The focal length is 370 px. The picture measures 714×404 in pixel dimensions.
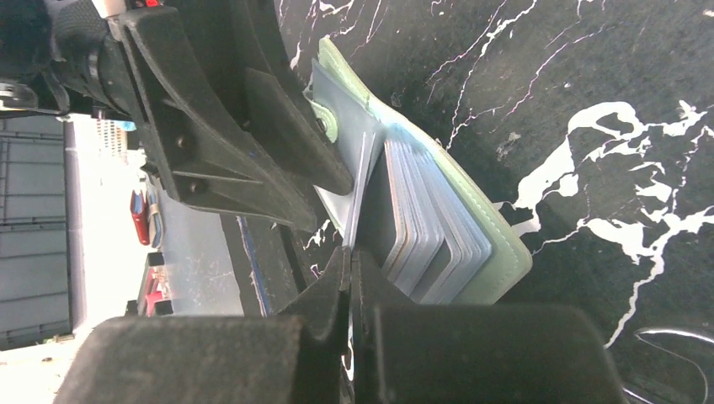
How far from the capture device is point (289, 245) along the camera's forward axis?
0.313 m

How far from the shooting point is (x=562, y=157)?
13.3cm

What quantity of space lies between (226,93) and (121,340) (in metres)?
0.189

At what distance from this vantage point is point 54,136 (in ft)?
7.568

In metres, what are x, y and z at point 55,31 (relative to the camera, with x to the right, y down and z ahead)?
(-0.162, -0.093, 0.194)

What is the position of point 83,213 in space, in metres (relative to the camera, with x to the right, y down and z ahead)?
(-1.618, 0.045, 2.133)

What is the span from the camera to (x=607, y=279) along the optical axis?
0.403 feet

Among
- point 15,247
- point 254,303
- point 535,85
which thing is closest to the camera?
point 535,85

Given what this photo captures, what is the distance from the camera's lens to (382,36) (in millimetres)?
206

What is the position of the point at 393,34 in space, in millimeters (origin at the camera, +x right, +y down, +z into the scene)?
(20, -94, 199)

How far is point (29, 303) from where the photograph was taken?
5.871 feet

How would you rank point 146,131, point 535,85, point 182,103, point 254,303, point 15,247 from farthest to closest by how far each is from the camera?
point 15,247
point 254,303
point 146,131
point 182,103
point 535,85

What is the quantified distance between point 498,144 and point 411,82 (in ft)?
0.205

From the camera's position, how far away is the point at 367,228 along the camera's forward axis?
14.9 cm

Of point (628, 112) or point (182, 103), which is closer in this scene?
point (628, 112)

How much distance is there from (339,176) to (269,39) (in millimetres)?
85

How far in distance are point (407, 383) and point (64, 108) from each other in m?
0.306

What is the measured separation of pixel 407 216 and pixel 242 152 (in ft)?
0.304

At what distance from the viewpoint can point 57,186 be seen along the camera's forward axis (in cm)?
215.4

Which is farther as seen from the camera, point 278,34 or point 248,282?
point 248,282

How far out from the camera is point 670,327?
0.361ft

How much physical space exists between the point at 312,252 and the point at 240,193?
0.288ft

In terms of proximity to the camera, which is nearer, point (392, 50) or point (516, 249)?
point (516, 249)
